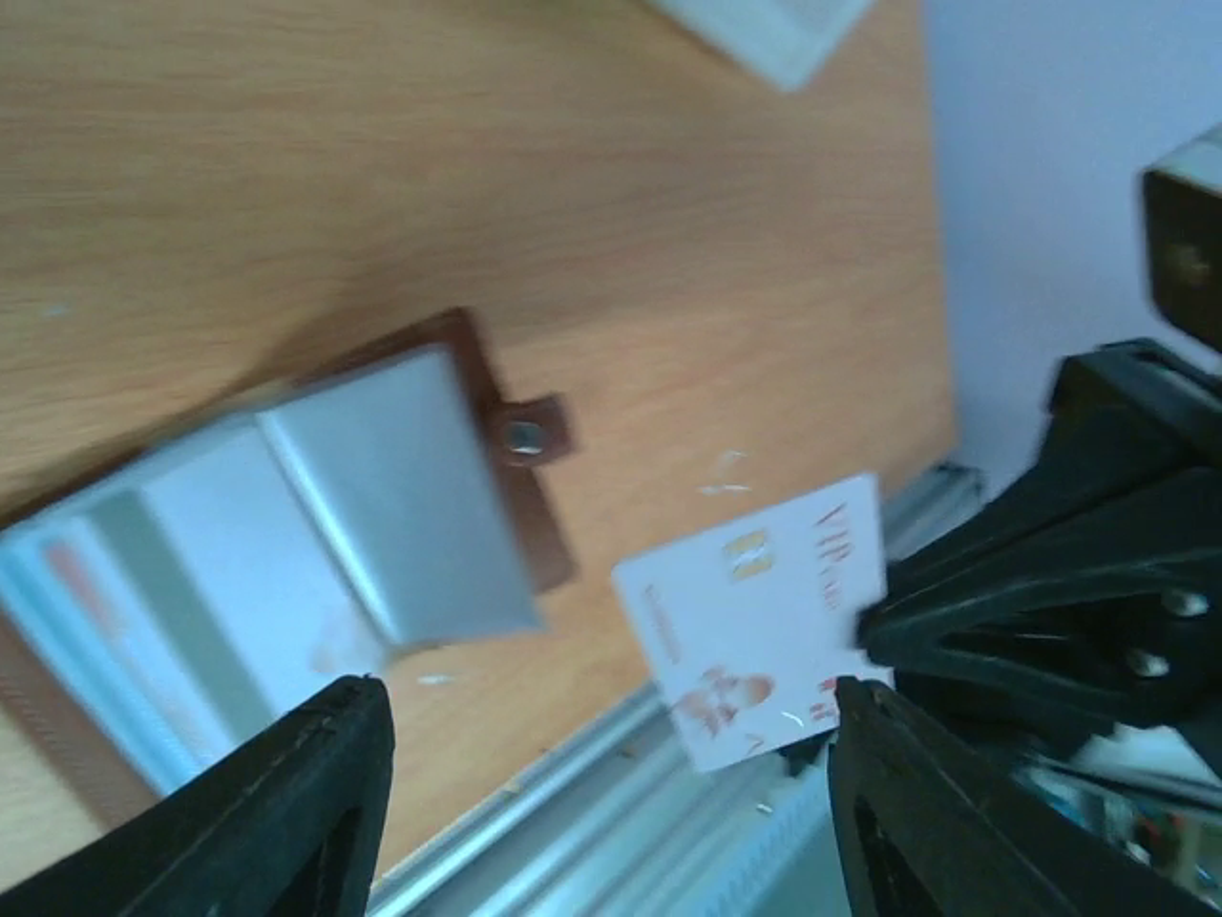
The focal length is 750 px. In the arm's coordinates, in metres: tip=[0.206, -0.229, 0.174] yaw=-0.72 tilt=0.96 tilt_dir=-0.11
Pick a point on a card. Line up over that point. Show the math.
Card: pixel (739, 610)
Spot straight below the gripper: (175, 591)
Offset right in the picture ≈ 0.063 m
Offset up in the picture ≈ 0.003 m
Picture right, in the arm's axes = (cos(yaw), sin(yaw)) = (cos(-0.72), sin(-0.72)) = (0.752, -0.659)
Picture up, in the arm's axes = (-sin(yaw), cos(yaw)) = (0.659, 0.752)
Move = offset right × picture right + offset up × picture up = 0.063 × (0.752, -0.659) + 0.003 × (0.659, 0.752) = (0.049, -0.039) m
Target = tip + move = (0.206, -0.229) + (0.049, -0.039) = (0.255, -0.268) m
Length of the move = √(0.049² + (-0.039)²) = 0.063 m
Lined up before moving (within 0.02 m)? 0.063 ≥ 0.02, so no
